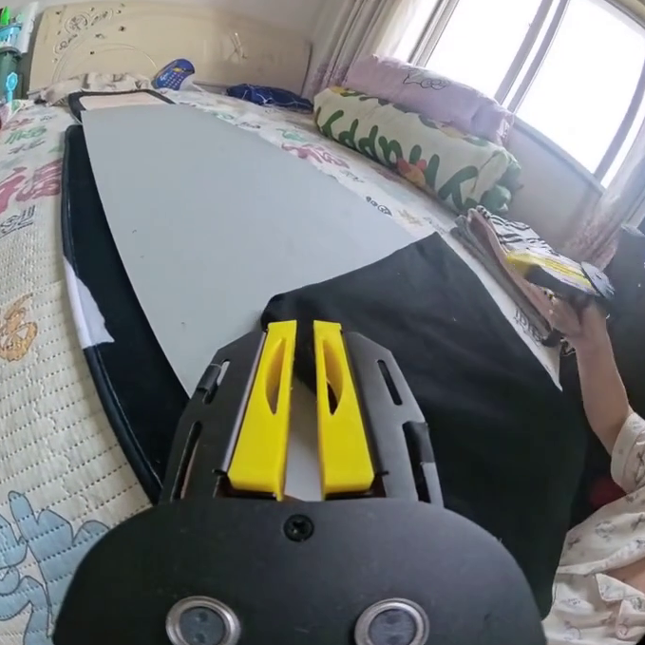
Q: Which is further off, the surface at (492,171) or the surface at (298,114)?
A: surface at (298,114)
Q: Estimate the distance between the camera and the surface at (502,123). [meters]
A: 1.1
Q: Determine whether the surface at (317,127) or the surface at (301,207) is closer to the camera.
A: surface at (301,207)
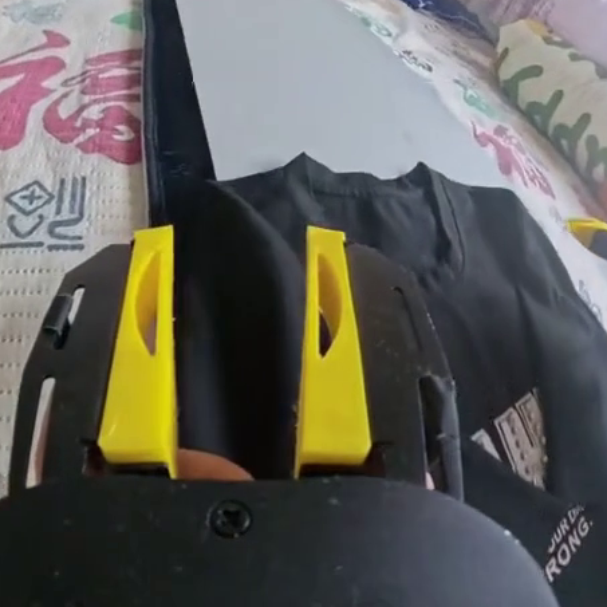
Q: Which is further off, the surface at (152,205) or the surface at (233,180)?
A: surface at (233,180)
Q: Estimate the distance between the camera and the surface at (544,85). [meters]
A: 1.3
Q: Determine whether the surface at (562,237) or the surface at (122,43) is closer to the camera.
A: surface at (122,43)
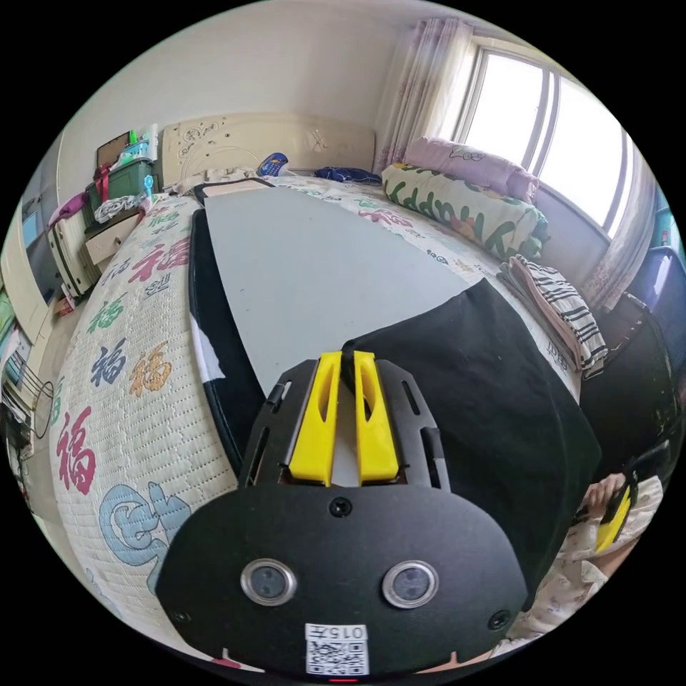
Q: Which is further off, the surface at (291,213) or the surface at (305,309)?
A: surface at (291,213)
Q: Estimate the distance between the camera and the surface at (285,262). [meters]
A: 0.5
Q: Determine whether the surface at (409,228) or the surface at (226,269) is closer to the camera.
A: surface at (226,269)
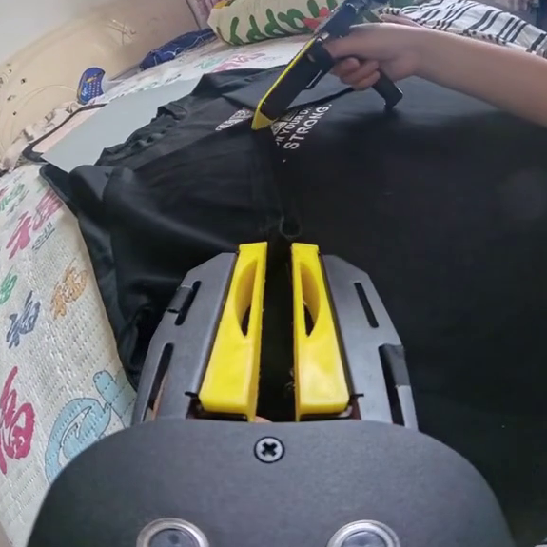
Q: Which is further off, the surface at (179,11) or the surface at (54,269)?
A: surface at (179,11)
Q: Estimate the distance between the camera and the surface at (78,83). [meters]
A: 1.9
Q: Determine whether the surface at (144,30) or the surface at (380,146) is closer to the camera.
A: surface at (380,146)
